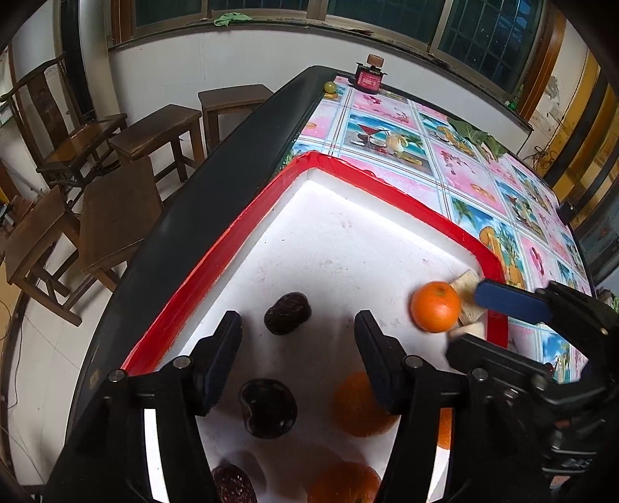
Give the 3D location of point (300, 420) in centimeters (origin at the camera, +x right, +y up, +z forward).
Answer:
(0.1, -8.8, 10.4)

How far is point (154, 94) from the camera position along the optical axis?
1.105 m

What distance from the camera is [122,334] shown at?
117 millimetres

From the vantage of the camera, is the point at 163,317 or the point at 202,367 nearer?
the point at 202,367

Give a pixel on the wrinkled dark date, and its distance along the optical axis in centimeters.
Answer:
(287, 313), 12.2 centimeters

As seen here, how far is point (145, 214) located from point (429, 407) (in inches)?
25.15

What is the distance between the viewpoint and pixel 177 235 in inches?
6.44

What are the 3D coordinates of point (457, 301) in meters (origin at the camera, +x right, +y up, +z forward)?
(0.105, -0.032, 0.129)

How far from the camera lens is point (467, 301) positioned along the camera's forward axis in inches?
5.41

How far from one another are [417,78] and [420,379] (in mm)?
1357

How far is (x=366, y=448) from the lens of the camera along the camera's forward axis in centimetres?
9.7

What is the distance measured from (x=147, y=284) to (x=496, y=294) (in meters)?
0.227

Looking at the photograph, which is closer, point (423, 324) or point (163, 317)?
point (163, 317)

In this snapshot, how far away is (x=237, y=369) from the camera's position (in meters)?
0.115

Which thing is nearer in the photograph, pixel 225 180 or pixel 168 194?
pixel 225 180

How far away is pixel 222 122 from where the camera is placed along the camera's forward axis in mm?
1024

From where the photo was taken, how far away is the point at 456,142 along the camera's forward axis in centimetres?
35.5

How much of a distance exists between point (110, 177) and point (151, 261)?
2.278ft
